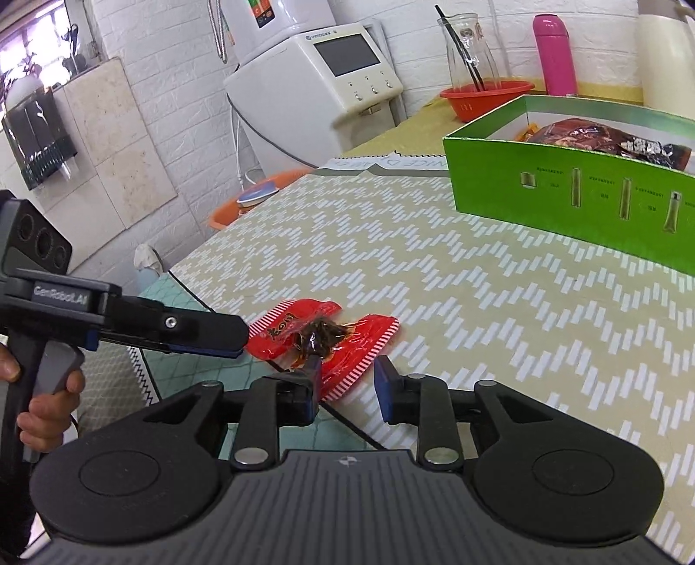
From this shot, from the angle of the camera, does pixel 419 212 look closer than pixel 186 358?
No

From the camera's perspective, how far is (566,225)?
192 mm

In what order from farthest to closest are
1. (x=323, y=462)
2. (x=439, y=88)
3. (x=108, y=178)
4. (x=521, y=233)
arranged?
(x=108, y=178), (x=439, y=88), (x=521, y=233), (x=323, y=462)

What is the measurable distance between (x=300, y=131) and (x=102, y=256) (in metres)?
0.67

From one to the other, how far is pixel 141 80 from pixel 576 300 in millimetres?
1099

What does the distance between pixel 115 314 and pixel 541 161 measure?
0.836ft

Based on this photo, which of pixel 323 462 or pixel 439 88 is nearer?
pixel 323 462

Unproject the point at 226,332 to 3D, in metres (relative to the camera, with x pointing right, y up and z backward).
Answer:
(-0.057, -0.023, -0.141)

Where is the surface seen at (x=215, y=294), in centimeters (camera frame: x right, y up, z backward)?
(-13.0, -1.2, -29.7)

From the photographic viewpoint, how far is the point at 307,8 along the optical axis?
0.54m

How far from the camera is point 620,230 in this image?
0.515 ft

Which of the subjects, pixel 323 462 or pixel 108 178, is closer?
pixel 323 462

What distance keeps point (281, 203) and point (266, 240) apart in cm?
10.8

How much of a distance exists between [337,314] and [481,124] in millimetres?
220

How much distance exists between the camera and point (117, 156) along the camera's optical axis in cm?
70.3

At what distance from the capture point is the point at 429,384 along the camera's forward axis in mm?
91

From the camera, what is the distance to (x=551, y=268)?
0.18 metres

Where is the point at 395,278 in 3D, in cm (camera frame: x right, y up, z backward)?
(3.3, 0.3, -22.7)

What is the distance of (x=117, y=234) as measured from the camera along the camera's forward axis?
0.77 metres

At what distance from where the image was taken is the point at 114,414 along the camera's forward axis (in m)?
0.20

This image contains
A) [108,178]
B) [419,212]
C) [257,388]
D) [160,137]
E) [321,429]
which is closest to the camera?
[257,388]

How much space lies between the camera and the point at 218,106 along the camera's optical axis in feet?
2.86

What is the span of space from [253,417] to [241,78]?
3.007 feet
